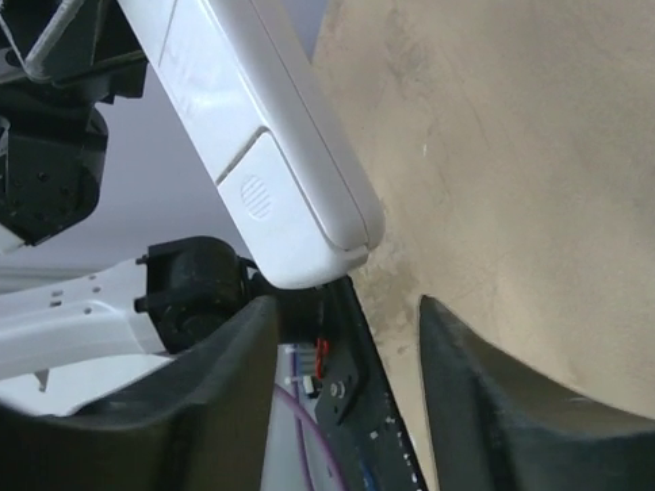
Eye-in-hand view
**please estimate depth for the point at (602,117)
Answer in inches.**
8.0 inches.

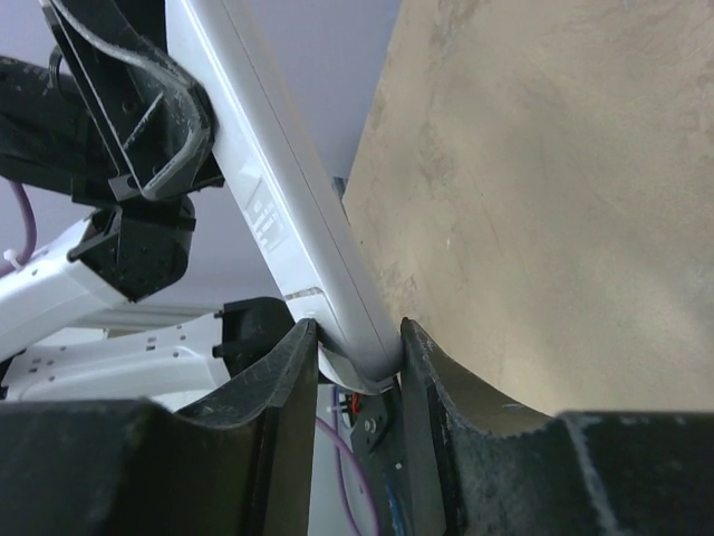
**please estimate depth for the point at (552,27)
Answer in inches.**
10.0 inches.

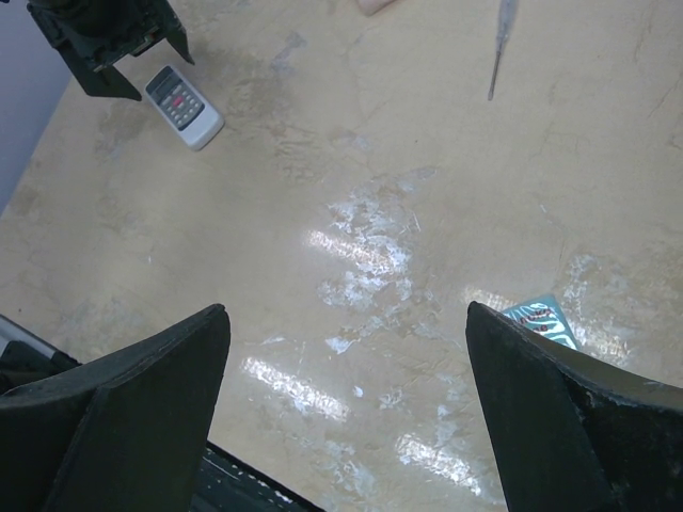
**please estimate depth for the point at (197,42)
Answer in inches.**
21.9 inches.

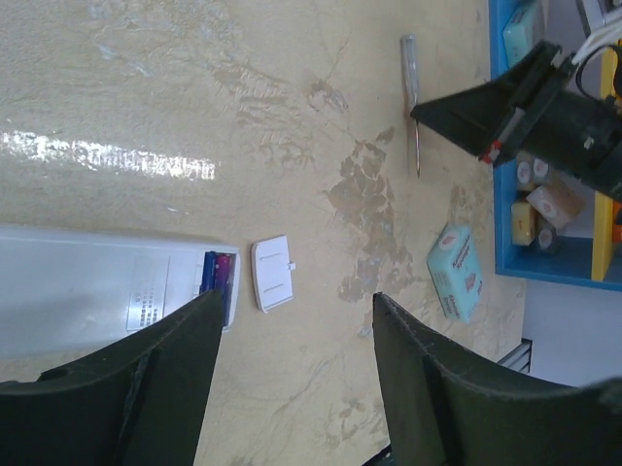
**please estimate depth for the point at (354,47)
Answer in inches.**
12.6 inches.

